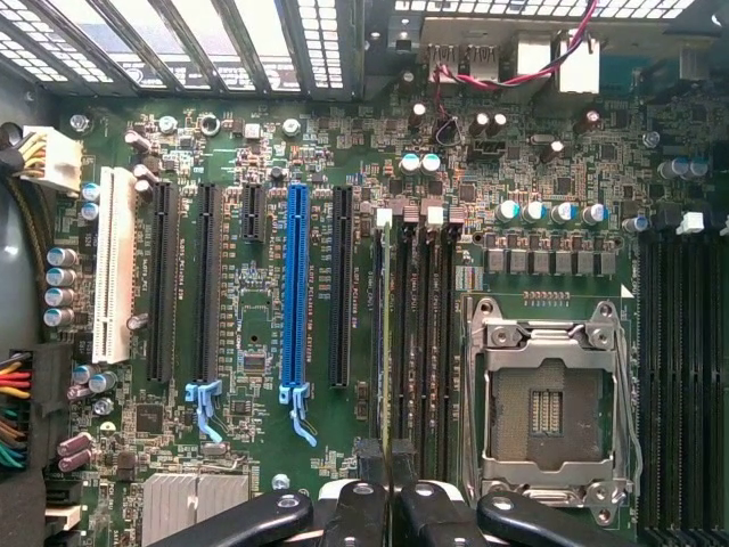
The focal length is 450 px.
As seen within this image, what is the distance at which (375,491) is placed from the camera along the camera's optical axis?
0.10m

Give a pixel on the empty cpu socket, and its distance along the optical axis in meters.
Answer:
(547, 400), 0.205 meters

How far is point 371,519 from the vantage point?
0.09m

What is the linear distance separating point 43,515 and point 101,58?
7.36 inches

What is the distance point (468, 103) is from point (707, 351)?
16.2 cm

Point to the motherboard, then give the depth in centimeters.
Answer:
(251, 171), 21.1 centimeters

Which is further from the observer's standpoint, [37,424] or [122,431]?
[122,431]

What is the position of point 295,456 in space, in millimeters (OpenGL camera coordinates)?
(-31, -82, -206)

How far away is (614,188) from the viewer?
0.695 feet

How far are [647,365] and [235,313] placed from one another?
0.629 feet

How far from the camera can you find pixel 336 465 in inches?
8.10

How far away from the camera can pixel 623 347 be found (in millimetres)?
207

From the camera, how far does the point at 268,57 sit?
0.18 meters

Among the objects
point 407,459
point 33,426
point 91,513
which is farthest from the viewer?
point 91,513

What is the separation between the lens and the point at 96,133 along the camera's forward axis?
0.691 feet

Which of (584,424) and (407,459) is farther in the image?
(584,424)

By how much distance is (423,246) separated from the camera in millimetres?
206

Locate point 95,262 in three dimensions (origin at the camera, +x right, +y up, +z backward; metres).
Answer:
(-0.125, 0.008, -0.208)

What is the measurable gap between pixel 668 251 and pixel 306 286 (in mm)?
169
